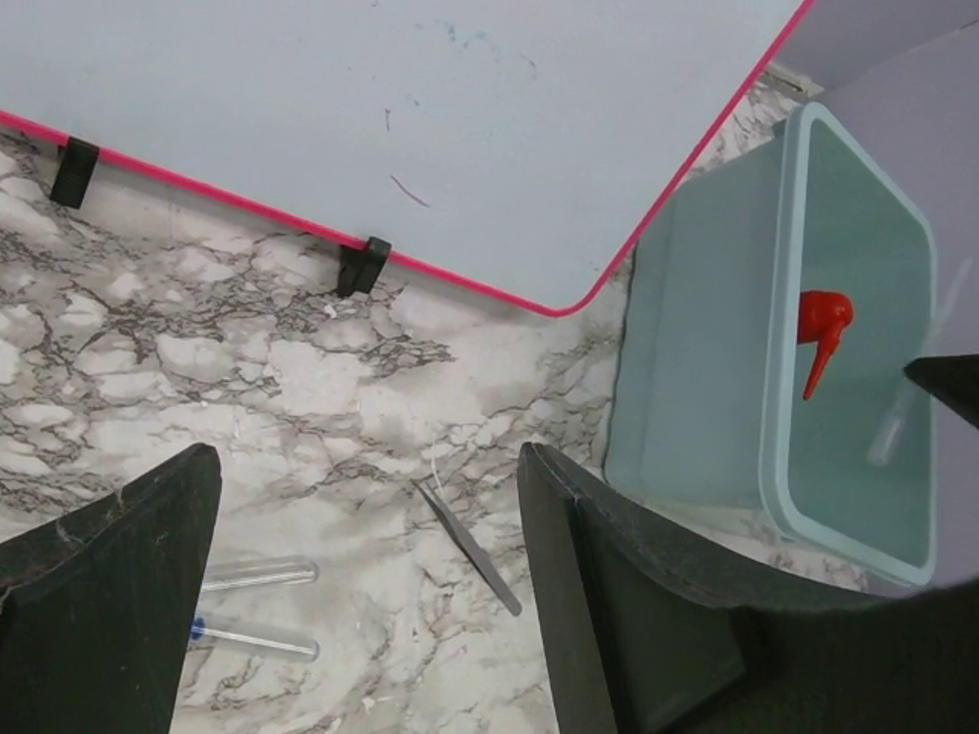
Of the whiteboard @ <476, 130> and the pale teal plastic bin @ <791, 222>, the camera is closer to the whiteboard.
The distance of the whiteboard @ <476, 130> from the pale teal plastic bin @ <791, 222> is about 21.3 cm.
Edge to edge, the pale teal plastic bin @ <791, 222> spans 22.7 cm.
